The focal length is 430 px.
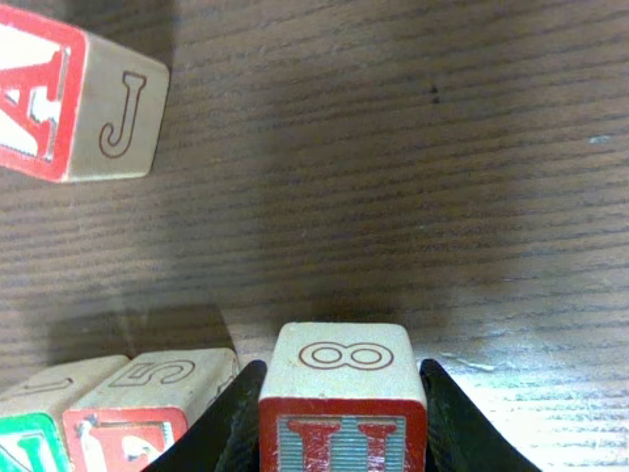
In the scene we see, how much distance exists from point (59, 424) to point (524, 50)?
136 millimetres

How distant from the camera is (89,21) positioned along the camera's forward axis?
11.3 cm

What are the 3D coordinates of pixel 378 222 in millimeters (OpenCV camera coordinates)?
(16, -3, 107)

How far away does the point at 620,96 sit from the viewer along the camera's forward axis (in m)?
0.092

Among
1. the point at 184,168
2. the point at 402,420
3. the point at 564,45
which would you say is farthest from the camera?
the point at 184,168

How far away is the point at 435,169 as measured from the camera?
4.01 inches

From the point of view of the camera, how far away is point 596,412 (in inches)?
4.09

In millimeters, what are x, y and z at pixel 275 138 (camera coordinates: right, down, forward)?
(-10, -25, 108)

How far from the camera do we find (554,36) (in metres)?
0.092

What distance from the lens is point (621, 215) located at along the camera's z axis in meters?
0.096

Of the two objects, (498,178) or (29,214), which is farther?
(29,214)

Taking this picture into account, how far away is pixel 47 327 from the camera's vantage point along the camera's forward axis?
13.1cm

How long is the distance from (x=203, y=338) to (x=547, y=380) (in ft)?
0.302

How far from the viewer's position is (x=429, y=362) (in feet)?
0.287

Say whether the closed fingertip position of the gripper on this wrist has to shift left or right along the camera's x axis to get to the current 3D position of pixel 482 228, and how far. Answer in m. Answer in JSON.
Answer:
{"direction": "right", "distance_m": 0.037}

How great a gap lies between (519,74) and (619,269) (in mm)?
52

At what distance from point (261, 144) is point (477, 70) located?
0.180 ft

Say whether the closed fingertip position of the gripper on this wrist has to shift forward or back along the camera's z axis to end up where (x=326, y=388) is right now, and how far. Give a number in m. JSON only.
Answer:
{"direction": "back", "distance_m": 0.020}

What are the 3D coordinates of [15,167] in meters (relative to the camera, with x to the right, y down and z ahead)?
(-0.060, -0.014, 0.088)

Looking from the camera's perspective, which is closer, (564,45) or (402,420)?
(402,420)

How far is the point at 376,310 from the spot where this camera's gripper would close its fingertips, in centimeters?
2.5

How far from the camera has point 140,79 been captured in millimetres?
99

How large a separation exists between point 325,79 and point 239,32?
25mm

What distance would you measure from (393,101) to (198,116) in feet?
0.163

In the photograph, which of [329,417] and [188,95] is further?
[188,95]

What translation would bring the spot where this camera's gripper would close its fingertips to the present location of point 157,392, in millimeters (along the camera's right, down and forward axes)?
(-39, 2, 4)

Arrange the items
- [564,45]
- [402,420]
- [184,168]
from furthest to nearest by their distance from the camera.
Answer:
[184,168]
[564,45]
[402,420]
